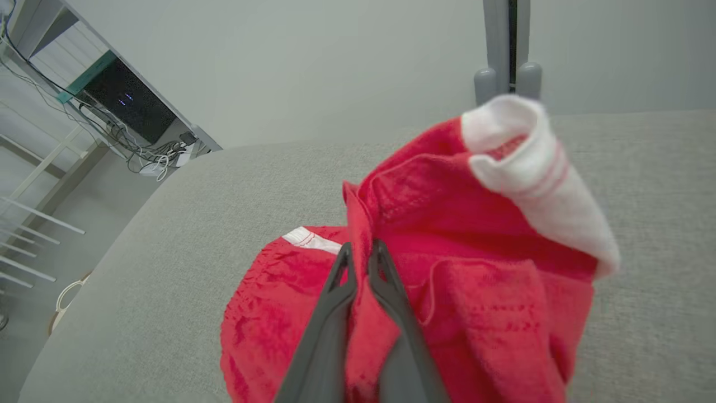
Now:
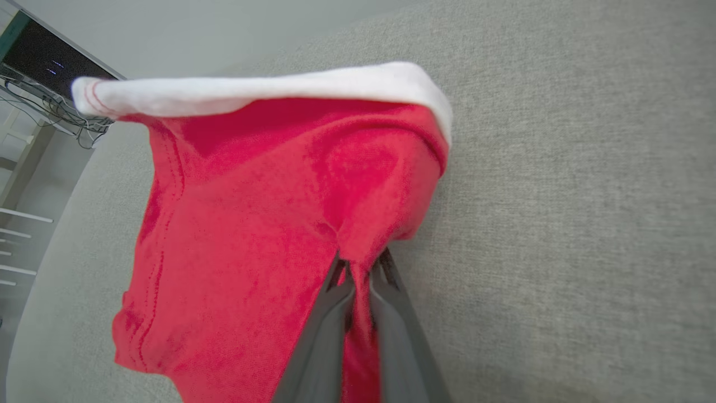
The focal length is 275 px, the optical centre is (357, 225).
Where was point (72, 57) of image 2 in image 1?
[143, 94]
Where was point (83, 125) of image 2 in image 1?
[135, 151]
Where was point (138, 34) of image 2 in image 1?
[212, 91]
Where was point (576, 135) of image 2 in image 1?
[619, 283]
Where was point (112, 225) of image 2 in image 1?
[170, 267]
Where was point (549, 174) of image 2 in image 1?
[596, 314]
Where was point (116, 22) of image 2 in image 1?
[195, 79]
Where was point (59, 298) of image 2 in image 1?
[101, 326]
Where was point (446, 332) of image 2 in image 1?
out of view
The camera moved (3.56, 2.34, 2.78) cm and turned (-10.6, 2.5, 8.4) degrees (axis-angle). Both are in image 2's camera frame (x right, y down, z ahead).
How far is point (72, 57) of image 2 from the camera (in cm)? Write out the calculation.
In image 1: (143, 94)
Lens distortion: too large to triangulate
Depth by eye ≈ 144.7 cm
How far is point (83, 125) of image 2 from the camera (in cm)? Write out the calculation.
In image 1: (135, 151)
Lens distortion: too large to triangulate
Depth by eye ≈ 144.7 cm
